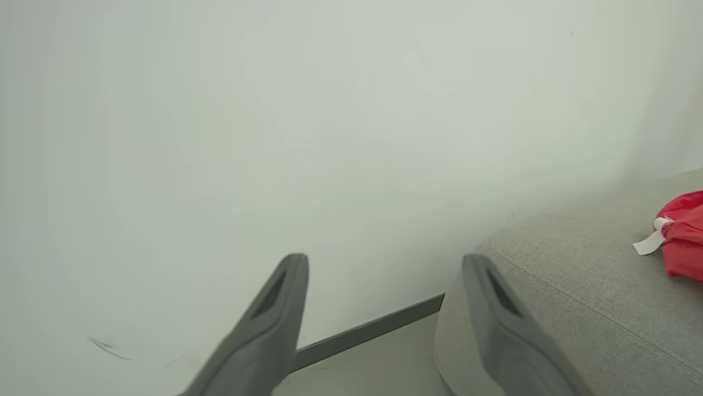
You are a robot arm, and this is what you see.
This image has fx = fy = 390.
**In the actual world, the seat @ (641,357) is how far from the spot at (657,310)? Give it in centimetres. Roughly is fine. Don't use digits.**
Five centimetres.

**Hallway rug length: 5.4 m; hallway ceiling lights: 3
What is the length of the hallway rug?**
5.4 m

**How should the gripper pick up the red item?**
Close the fingers gently on a fold of it and lift slowly so it doesn't snag.

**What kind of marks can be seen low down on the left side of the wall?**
Dark scuff marks

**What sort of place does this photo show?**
It shows an indoor spot beside a plain, pale wall with a dark baseboard.

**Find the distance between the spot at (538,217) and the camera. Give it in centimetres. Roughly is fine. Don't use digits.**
Fifty-seven centimetres.

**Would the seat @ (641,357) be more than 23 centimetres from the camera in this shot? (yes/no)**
Yes.

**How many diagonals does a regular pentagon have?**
A regular pentagon has five diagonals.

